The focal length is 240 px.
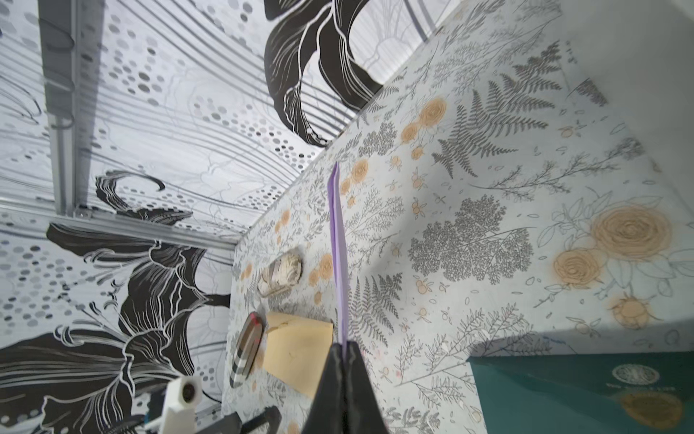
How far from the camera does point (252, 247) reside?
0.720 metres

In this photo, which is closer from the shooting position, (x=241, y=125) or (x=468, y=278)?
(x=468, y=278)

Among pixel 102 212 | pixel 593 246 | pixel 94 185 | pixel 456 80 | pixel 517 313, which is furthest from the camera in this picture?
pixel 102 212

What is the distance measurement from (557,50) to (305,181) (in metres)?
0.457

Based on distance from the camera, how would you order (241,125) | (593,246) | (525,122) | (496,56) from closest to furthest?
(593,246)
(525,122)
(496,56)
(241,125)

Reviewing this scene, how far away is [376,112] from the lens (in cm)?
43.7

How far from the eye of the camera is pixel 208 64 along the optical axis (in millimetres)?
409

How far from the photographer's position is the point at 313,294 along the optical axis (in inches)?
17.85

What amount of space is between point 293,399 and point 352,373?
17.39 inches

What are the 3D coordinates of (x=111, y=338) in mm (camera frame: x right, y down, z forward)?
(-570, 277, 595)

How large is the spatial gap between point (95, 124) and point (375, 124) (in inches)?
20.95

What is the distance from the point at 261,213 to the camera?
0.768 meters

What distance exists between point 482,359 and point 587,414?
0.071 metres

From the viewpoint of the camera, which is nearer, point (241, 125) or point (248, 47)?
point (248, 47)

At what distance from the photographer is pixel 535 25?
269mm

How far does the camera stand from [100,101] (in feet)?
1.410

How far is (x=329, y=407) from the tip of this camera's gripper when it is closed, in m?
0.032

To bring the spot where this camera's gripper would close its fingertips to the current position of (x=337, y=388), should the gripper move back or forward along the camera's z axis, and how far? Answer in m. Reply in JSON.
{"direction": "back", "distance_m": 0.025}

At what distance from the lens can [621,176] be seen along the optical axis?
0.631 feet

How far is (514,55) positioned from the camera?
0.913 ft

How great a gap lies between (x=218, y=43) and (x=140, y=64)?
0.135 m

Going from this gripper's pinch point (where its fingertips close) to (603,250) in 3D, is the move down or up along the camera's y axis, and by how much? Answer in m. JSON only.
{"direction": "up", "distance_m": 0.026}

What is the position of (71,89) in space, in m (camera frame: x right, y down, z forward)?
(-0.420, -0.183, 0.374)

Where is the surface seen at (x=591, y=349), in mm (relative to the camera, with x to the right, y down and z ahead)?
(188, 94, 184)

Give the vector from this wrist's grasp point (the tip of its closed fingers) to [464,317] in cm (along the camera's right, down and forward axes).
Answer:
(12.5, 4.7, 15.8)

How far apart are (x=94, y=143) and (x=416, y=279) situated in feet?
2.179

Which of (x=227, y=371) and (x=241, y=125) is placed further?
(x=227, y=371)
